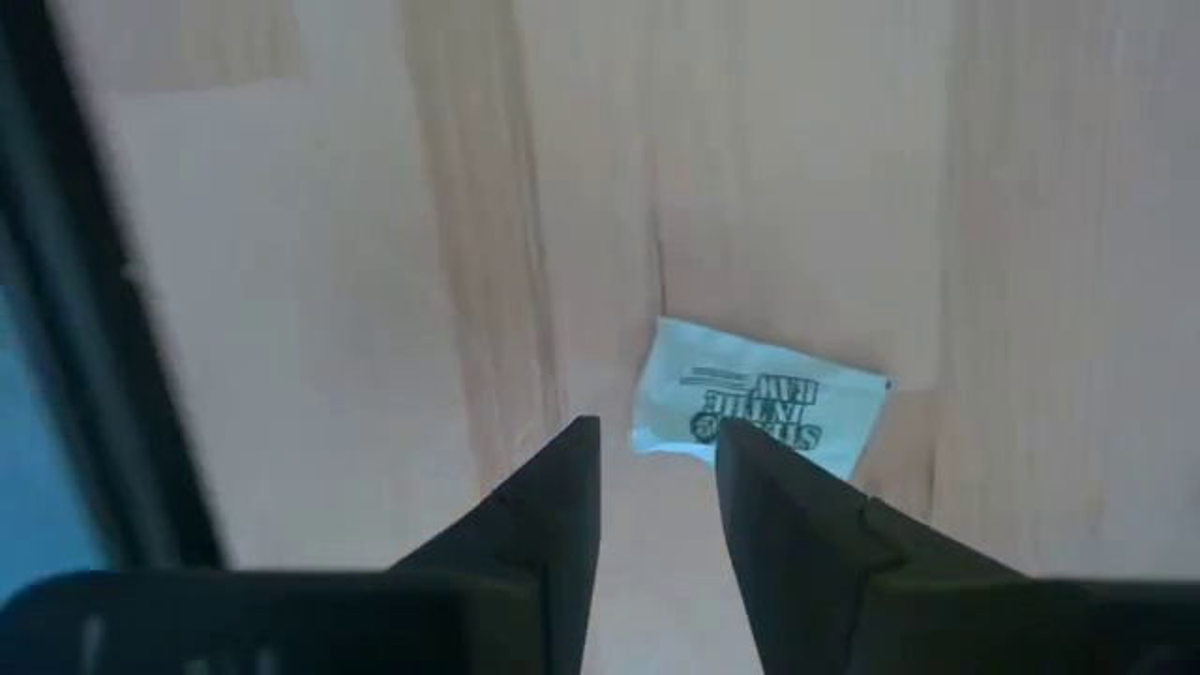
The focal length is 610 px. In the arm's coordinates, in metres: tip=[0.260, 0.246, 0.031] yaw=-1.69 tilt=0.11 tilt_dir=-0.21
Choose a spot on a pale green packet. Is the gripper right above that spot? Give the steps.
Pale green packet: pixel (719, 375)
Where the gripper would land: (646, 385)
Offset right in the picture ≈ 0.017 m
Offset up in the picture ≈ 0.003 m
Picture right, in the arm's axes = (cos(yaw), sin(yaw)) = (cos(-1.69), sin(-1.69)) = (-0.119, -0.993)
Picture up, in the arm's axes = (-sin(yaw), cos(yaw)) = (0.993, -0.119)
Move = offset right × picture right + offset up × picture up = 0.017 × (-0.119, -0.993) + 0.003 × (0.993, -0.119) = (0.001, -0.017) m
Target = tip + move = (0.260, 0.246) + (0.001, -0.017) = (0.261, 0.229) m
Distance to move = √(0.001² + (-0.017)²) = 0.017 m
Lined up (within 0.02 m)? 0.017 < 0.02, so yes
